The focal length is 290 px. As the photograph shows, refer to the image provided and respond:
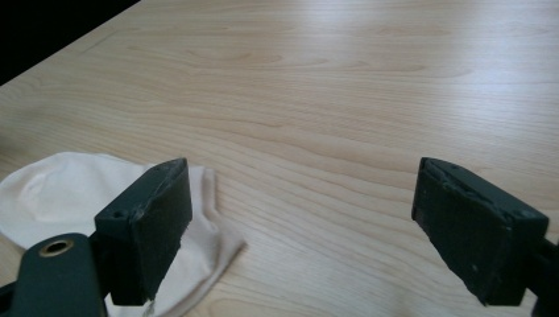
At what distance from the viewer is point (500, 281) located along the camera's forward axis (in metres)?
0.064

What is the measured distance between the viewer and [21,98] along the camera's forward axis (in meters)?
0.378

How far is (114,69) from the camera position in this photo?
37.5cm

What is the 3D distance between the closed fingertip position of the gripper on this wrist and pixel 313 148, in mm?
91

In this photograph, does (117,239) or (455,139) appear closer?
(117,239)

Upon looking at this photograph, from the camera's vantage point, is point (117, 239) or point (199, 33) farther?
point (199, 33)

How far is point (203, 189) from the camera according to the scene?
0.644ft

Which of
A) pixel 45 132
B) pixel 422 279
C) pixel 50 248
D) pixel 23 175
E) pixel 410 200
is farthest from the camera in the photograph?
pixel 45 132

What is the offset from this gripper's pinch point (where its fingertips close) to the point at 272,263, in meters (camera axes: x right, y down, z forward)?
(-0.012, 0.049, 0.040)

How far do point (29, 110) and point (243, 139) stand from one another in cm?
30.9

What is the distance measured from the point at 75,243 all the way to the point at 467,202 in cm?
9.1

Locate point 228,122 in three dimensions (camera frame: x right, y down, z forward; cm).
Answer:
(-4.2, -3.0, 24.2)

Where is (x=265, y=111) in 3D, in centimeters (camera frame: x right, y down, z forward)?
(-1.1, -3.9, 24.1)

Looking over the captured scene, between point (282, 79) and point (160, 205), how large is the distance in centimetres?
21.3

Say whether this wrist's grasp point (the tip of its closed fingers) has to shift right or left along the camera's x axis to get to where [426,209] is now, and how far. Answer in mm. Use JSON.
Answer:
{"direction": "right", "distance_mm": 36}

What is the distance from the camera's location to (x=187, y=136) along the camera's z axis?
0.794ft

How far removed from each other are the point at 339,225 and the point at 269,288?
5.0 cm

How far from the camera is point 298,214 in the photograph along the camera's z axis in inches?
6.63

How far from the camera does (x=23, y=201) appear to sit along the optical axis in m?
0.231

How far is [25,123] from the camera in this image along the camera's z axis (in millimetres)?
327

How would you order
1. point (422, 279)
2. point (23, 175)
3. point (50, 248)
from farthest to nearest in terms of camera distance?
point (23, 175)
point (422, 279)
point (50, 248)

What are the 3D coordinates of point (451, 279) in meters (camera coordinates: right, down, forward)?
(0.078, 0.055, 0.129)

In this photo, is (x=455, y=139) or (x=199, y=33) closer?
(x=455, y=139)

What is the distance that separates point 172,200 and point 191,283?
0.302 ft

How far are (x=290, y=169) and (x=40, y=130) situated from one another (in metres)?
0.295

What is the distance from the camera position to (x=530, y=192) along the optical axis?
0.147 metres

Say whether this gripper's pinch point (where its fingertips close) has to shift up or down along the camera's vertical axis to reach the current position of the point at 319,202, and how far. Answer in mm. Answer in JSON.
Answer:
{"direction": "down", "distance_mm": 20}
